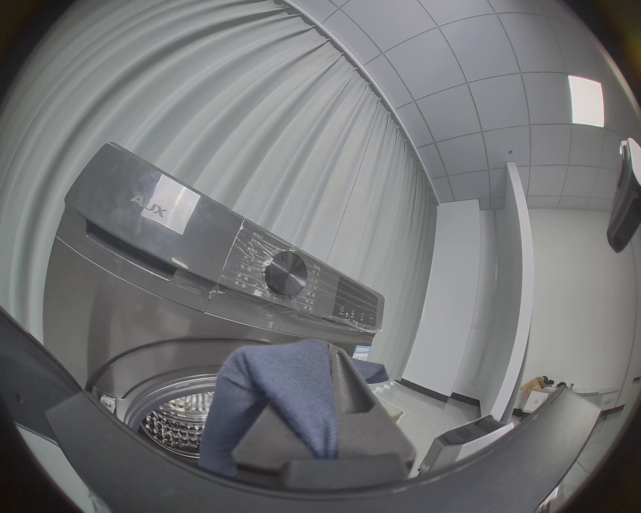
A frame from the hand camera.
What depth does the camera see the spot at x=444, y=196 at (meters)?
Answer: around 2.48m
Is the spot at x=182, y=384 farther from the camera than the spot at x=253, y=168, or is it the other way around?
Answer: the spot at x=253, y=168
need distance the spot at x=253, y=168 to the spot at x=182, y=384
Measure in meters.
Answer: around 0.81m
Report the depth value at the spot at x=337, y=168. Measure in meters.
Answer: around 1.05m
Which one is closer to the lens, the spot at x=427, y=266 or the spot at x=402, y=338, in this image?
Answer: the spot at x=402, y=338
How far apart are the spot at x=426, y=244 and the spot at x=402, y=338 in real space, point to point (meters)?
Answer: around 1.25m
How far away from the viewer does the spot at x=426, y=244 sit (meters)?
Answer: around 2.11m
